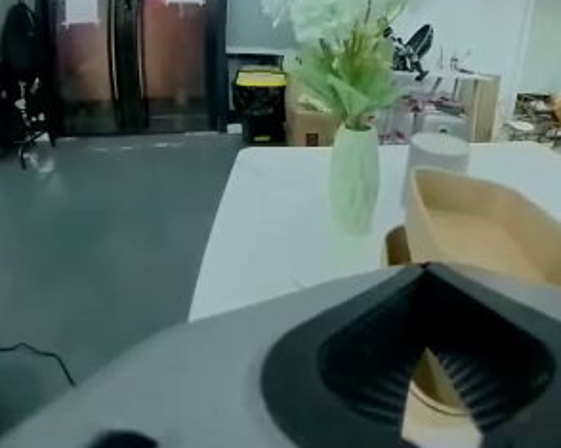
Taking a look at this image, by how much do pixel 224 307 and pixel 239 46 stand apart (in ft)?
8.913

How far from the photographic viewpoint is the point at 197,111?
2.739 metres

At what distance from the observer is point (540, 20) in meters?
1.839

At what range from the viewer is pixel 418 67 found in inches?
65.34

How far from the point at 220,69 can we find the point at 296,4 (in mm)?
2707

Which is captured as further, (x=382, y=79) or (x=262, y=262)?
(x=262, y=262)

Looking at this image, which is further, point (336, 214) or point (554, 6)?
point (554, 6)

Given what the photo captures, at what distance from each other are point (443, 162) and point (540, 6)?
153.34 inches

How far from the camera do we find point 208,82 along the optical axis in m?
2.578

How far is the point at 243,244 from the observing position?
343 mm

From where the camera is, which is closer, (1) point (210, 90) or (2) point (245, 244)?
(2) point (245, 244)

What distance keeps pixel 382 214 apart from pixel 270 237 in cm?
14.2

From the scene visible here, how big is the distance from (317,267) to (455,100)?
251.8 centimetres

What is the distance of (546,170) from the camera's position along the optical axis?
0.398 meters

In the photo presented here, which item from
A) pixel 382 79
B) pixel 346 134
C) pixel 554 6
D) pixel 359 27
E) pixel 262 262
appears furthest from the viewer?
pixel 554 6

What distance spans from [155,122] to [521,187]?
301.9 cm

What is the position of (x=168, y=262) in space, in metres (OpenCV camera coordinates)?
(-0.541, 0.195, 1.556)

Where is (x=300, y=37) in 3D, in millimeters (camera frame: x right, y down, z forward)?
(4, -112, 157)

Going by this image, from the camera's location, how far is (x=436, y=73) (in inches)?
72.01

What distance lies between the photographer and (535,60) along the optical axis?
216.4 cm

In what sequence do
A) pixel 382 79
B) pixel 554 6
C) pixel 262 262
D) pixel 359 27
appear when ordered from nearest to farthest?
pixel 359 27 < pixel 382 79 < pixel 262 262 < pixel 554 6

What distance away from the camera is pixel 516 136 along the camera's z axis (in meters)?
2.507

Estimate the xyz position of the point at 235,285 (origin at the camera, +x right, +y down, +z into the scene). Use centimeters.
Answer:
(-4.2, 5.7, 29.9)
